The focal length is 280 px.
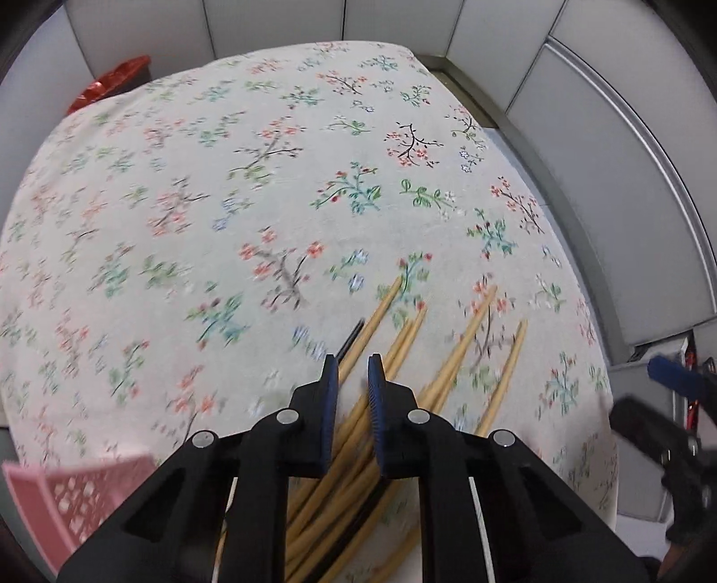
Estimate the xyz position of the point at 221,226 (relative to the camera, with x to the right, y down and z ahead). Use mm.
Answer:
(-90, -48, 169)

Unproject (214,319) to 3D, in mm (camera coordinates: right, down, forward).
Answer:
(-84, 14, 152)

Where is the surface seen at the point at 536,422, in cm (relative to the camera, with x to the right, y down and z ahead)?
(12.5, 8.6, 14.3)

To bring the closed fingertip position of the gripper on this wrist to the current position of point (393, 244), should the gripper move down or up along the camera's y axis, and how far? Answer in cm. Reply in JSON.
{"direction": "up", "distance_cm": 6.8}

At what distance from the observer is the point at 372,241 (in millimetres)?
174

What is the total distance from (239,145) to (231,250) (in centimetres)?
9.9

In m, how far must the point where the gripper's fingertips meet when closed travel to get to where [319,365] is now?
0.027

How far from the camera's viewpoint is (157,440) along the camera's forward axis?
0.126m

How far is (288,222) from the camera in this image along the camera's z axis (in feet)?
0.569

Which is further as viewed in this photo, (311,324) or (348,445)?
(311,324)

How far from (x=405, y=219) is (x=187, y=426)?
0.641ft

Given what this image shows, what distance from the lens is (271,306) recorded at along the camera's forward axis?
0.158 meters

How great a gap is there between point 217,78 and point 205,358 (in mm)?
309

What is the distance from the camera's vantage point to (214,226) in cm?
16.9

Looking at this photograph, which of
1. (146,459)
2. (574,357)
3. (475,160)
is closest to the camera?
(146,459)

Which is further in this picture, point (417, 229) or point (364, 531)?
point (417, 229)

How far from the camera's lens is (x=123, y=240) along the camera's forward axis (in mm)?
160

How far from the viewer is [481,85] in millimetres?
629

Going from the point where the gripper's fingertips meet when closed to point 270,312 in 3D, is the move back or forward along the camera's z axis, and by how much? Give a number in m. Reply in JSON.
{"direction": "forward", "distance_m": 0.026}

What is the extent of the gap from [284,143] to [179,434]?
22.4cm

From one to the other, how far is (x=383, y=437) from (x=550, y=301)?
0.573ft

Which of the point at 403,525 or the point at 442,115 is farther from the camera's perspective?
the point at 442,115

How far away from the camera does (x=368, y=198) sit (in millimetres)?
183

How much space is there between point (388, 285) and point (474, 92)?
938mm

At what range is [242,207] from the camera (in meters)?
0.174

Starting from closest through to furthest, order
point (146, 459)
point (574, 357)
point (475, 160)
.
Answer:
point (146, 459), point (574, 357), point (475, 160)

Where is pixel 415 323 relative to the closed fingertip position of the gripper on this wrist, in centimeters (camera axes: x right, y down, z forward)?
(3.7, -1.9, 3.0)
